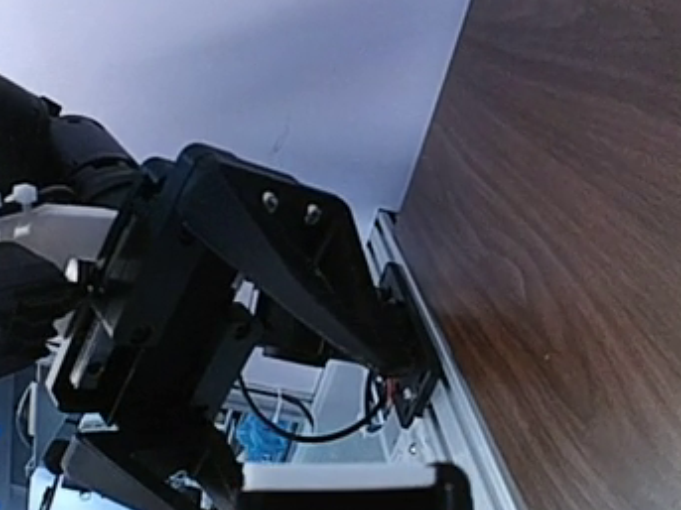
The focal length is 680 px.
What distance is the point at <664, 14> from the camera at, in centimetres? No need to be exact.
33 cm

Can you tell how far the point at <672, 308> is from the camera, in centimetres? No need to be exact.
29 cm

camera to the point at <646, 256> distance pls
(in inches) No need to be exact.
12 in

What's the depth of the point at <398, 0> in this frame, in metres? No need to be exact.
0.69 m

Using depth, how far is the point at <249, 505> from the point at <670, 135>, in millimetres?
308 mm

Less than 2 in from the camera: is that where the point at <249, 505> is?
no

